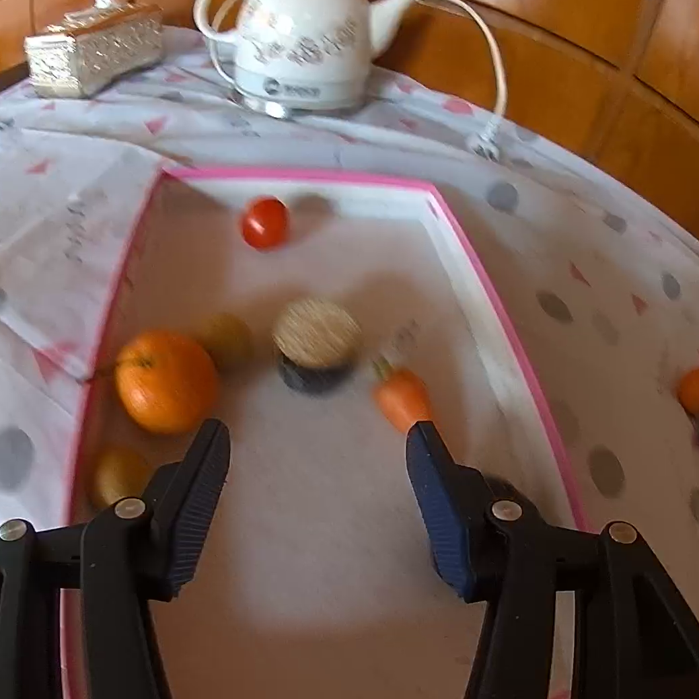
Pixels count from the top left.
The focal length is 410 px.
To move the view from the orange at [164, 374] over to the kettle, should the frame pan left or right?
right
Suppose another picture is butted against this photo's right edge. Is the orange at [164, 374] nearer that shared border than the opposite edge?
no
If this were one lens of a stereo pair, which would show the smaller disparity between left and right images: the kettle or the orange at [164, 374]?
the kettle
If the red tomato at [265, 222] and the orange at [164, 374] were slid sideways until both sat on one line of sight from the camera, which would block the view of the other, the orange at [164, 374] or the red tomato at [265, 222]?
the orange
